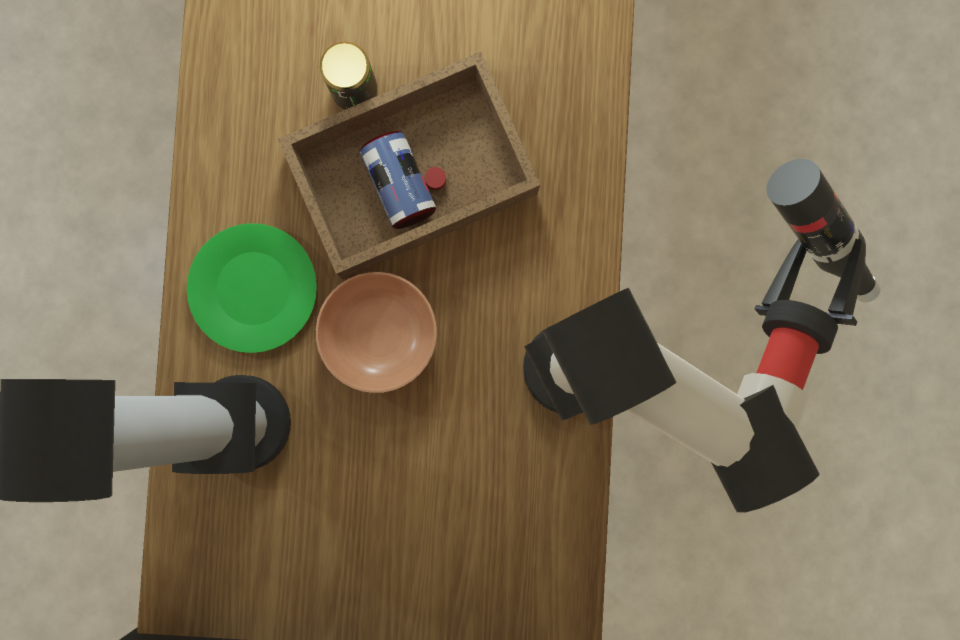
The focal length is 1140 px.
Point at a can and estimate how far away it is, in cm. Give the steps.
Location: (397, 179)
Edge pixels: (379, 136), (416, 222)
Apparent span = √((416 - 379)² + (222 - 136)²) = 94 px
Actual span ≈ 12.7 cm
Depth = focal length × actual span / apparent span = 1140 × 12.7 / 94 = 154.0 cm
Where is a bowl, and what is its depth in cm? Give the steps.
Location: (376, 332)
Edge pixels: (333, 374), (418, 289)
Apparent span = √((418 - 333)² + (374 - 289)²) = 120 px
Actual span ≈ 16.5 cm
Depth = focal length × actual span / apparent span = 1140 × 16.5 / 120 = 156.8 cm
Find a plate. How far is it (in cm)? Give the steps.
Location: (251, 287)
Edge pixels: (205, 333), (296, 242)
Apparent span = √((296 - 205)² + (333 - 242)²) = 129 px
Actual span ≈ 17.9 cm
Depth = focal length × actual span / apparent span = 1140 × 17.9 / 129 = 158.2 cm
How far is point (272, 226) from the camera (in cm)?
159.9
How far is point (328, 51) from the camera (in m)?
1.505
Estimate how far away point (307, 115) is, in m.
1.624
